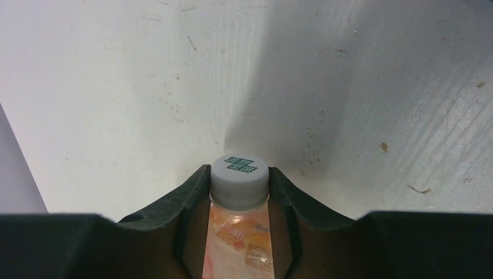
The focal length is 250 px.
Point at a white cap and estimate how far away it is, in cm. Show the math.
Position in the image: (240, 170)
Opposite edges: (211, 183), (268, 183)
Size in pixels = 268 − 211 = 57 px
Real size ≈ 2.8 cm
Depth = focal length × real size ÷ size in pixels = 250 × 2.8 ÷ 57 = 12.3 cm
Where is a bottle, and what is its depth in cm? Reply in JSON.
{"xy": [238, 249], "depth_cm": 13.8}
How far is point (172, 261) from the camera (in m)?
0.065
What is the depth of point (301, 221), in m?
0.069
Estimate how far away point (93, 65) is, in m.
0.180
